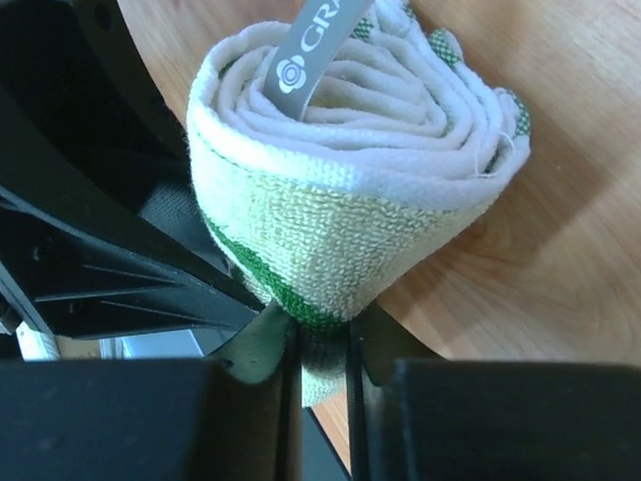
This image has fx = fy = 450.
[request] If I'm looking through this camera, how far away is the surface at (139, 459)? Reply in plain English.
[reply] The depth of the surface at (139, 459) is 0.030 m.
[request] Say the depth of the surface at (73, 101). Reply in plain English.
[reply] The distance between the lens and the surface at (73, 101) is 0.149 m.
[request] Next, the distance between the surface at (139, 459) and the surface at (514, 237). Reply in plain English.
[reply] The actual distance between the surface at (139, 459) and the surface at (514, 237) is close to 0.105 m.
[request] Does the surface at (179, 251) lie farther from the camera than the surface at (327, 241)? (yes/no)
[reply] Yes.
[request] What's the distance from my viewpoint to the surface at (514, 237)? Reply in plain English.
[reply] Seen from the camera, the surface at (514, 237) lies at a depth of 0.114 m.
